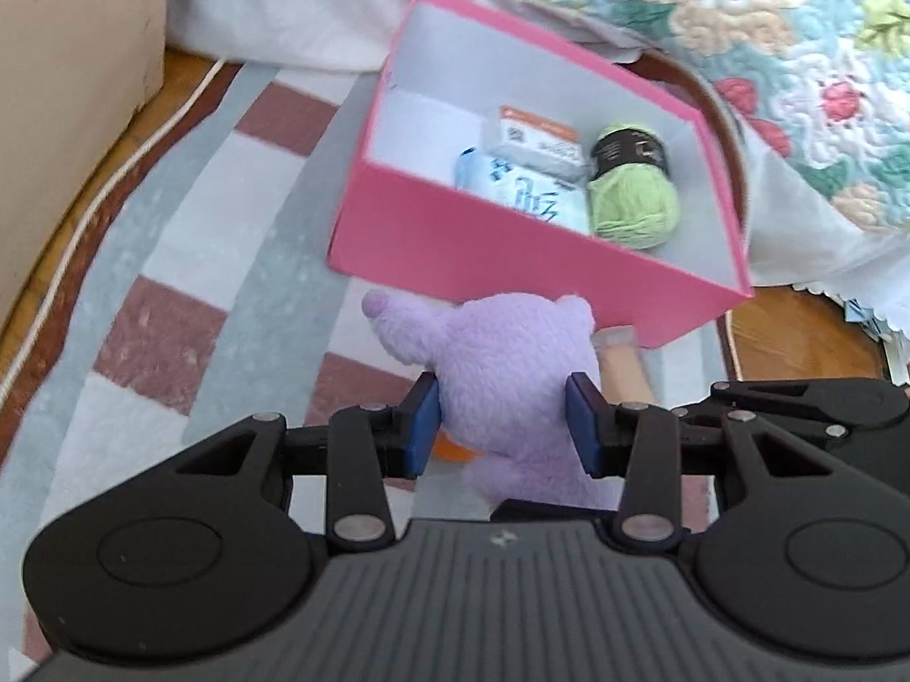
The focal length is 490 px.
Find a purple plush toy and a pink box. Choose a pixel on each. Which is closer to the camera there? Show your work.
Purple plush toy: at (504, 354), depth ≈ 14.6 cm
Pink box: at (461, 58), depth ≈ 38.5 cm
Compare the depths: 14.6 < 38.5
Closer to the camera: purple plush toy
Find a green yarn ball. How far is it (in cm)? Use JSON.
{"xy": [635, 211], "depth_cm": 38.5}
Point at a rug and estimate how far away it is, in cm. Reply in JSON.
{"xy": [205, 312], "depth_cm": 24.9}
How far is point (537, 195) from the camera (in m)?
0.399
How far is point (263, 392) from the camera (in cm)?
24.5
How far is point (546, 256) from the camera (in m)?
0.285
